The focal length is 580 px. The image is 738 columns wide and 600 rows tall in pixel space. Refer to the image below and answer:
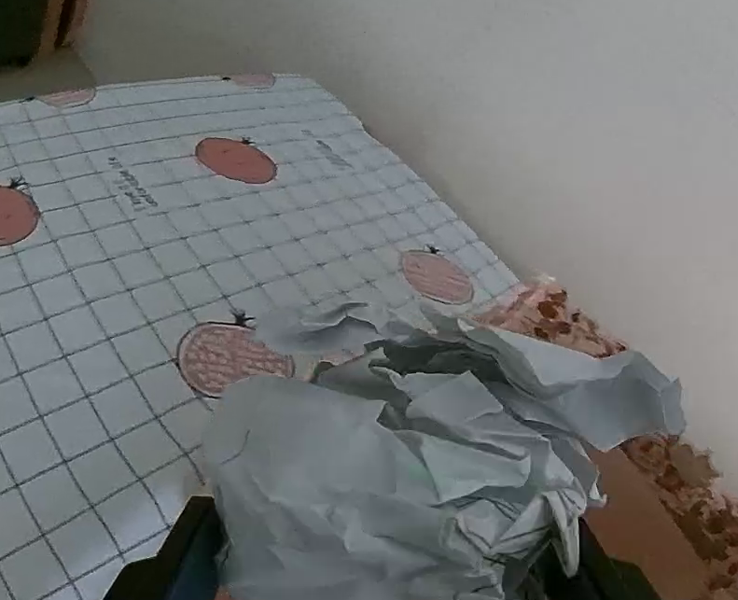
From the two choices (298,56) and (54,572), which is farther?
(298,56)

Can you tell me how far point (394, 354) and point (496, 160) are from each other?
534 millimetres

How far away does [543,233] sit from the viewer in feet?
1.928

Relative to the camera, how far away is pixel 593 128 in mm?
521

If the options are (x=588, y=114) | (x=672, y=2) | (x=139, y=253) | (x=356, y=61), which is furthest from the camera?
(x=356, y=61)

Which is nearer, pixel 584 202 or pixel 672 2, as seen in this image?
pixel 672 2

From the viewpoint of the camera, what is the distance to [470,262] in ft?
1.749

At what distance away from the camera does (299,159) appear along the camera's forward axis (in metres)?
0.523

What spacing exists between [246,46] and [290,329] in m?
0.817

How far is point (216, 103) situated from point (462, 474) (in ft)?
1.703

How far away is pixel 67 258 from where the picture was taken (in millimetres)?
335

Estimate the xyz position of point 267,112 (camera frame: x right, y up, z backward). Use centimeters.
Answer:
(-10.2, 19.2, -55.7)

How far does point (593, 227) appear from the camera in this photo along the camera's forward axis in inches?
21.58

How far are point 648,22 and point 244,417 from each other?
539mm

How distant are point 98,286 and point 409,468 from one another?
0.989ft

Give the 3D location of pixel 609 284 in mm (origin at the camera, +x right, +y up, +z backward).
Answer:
(245, 20, -552)

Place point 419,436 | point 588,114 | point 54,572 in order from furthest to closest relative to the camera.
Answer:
point 588,114 > point 54,572 > point 419,436

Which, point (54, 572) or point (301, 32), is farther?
point (301, 32)

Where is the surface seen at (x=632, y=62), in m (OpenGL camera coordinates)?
(0.248, 0.233, -0.477)

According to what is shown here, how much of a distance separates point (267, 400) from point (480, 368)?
4.2 centimetres

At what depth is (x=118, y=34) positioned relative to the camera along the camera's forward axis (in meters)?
1.053

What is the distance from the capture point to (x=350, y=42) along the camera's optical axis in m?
0.683

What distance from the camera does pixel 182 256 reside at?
0.381 metres
